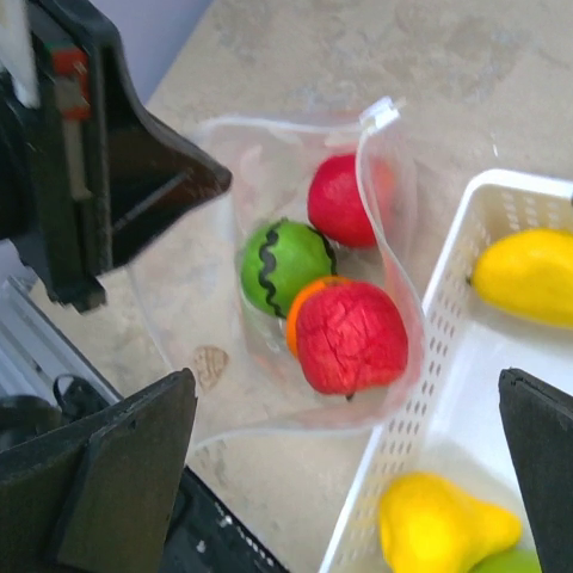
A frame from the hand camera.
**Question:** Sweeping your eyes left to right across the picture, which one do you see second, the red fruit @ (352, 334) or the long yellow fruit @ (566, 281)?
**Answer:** The long yellow fruit

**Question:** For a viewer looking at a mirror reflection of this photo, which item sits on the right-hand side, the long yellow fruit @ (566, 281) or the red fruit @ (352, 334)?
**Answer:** The red fruit

